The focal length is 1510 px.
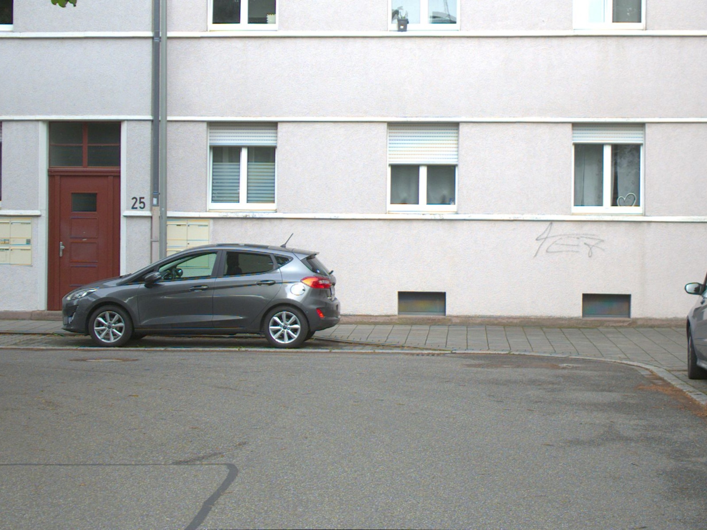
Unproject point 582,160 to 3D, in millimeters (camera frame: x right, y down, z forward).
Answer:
(3754, -1705, 24908)

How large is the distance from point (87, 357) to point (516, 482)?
10.5 m

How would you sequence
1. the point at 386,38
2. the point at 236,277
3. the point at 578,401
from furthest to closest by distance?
the point at 386,38
the point at 236,277
the point at 578,401

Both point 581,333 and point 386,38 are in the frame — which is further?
point 386,38

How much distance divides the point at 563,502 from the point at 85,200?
1798 cm

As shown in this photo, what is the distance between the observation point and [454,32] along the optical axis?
25010mm

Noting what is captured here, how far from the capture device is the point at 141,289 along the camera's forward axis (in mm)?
21265

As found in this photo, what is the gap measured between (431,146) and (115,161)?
5.37m

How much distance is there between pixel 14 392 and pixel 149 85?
1160cm

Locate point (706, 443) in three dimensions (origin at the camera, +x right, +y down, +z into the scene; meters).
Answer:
(2.70, 1.36, 11.65)

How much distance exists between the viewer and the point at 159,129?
2535 cm

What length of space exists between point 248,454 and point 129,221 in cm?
1553

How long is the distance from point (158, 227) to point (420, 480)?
16321 millimetres

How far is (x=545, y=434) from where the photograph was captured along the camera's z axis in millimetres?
11919

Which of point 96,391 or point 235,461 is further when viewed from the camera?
point 96,391

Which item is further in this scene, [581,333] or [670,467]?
[581,333]

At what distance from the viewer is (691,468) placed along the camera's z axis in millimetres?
10387

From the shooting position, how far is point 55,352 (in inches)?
790

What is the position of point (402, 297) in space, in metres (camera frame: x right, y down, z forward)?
(0.81, 0.53, 25.12)

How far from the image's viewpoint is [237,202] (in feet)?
83.7

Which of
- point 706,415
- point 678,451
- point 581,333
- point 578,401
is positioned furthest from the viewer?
point 581,333

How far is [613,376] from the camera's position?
17.2 m

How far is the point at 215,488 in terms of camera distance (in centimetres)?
908
